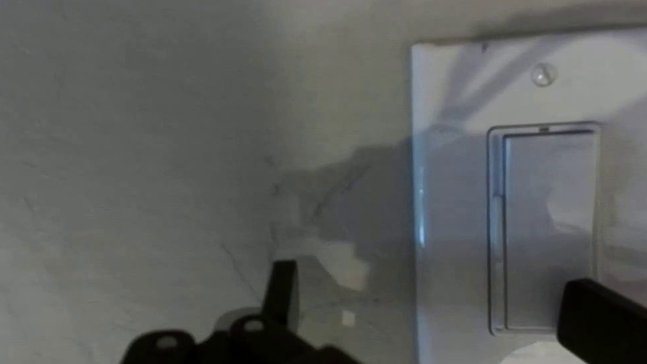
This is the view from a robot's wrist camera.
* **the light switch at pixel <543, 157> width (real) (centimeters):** 3
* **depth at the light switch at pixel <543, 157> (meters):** 0.15
